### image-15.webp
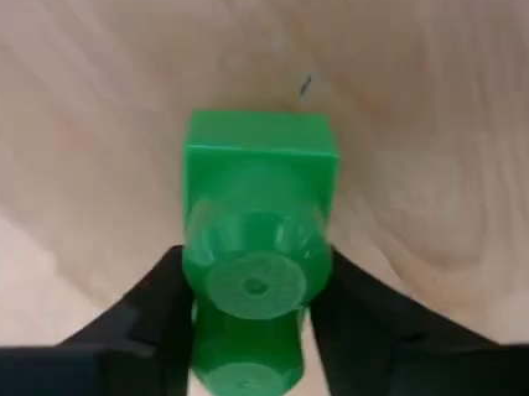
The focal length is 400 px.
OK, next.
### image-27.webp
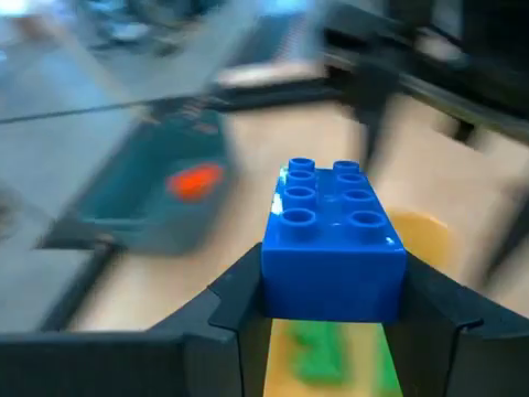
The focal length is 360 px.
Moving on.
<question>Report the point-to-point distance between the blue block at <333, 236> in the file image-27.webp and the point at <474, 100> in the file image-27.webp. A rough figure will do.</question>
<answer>Roughly 12 cm</answer>
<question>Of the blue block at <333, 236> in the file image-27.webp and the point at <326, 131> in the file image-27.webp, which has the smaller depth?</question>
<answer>The blue block at <333, 236> in the file image-27.webp</answer>
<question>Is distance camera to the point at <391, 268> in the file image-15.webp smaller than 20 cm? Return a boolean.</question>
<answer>True</answer>
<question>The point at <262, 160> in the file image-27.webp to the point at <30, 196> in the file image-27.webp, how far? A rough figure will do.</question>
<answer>Roughly 242 cm</answer>
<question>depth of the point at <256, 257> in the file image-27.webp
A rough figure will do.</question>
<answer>Roughly 9 cm</answer>
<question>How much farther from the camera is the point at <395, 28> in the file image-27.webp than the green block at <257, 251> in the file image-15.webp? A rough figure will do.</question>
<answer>9 cm</answer>
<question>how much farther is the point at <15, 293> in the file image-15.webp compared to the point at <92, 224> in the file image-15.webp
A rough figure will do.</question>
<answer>Roughly 2 cm</answer>
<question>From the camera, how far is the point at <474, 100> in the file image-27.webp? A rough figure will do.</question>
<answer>Roughly 16 cm</answer>
